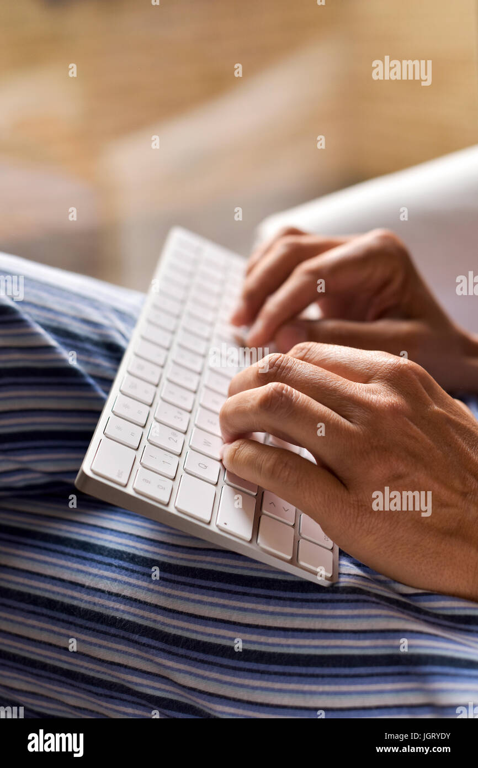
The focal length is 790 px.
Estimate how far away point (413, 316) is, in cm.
48.3
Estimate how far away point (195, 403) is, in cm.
41.3
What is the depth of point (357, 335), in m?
0.46
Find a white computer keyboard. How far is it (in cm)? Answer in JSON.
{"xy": [186, 421], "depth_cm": 39.8}
